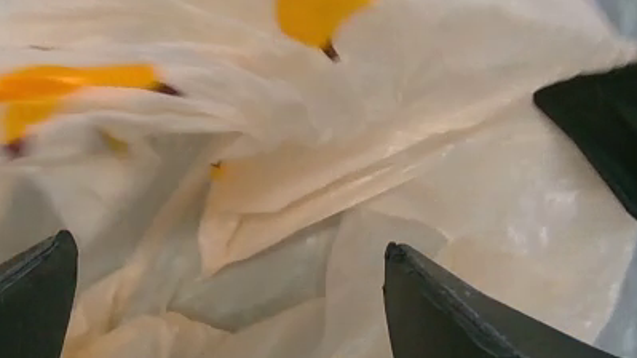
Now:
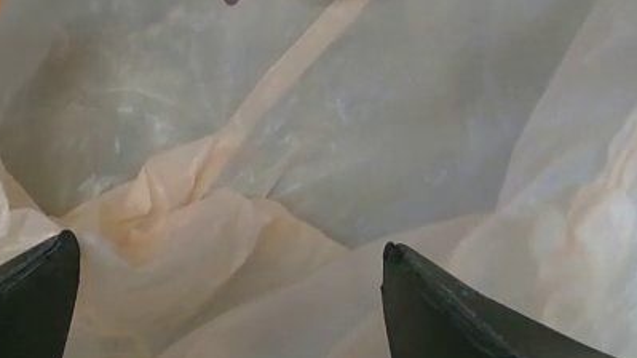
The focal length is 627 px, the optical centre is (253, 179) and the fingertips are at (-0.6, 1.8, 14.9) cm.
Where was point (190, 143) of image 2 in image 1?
[106, 277]
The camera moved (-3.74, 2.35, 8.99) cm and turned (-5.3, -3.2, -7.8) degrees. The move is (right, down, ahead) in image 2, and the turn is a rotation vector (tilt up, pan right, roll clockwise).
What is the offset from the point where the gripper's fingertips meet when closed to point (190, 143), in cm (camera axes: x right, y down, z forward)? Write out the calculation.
Match in image 1: (106, 277)
Lens distortion: small
Without the rotation = (106, 277) rotated by (5.3, 3.2, 7.8) degrees = (136, 200)
Shift in y = 200 - 143 = 57 px
Pixels from centre = 200 - 179 = 21 px
Depth = (focal length * move down - pixels from centre * move ahead) / shift = (627 * 2.35 - 21 * 8.99) / 57 = (1473.45 - 188.79) / 57 = 1284.66 / 57 = 22.5 cm
Right of the camera = (x - centre x) * depth / focal length = (190 - 253) * 22.5 / 627 = -2.3 cm
Down from the camera = (y - centre y) * depth / focal length = (143 - 179) * 22.5 / 627 = -1.3 cm
From the fingertips = (right, down, depth) - fingertips = (-2.3, -1.3, 22.5) - (-0.6, 1.8, 14.9) = (-1.7, -3.1, 7.6) cm
Between the fingers? no
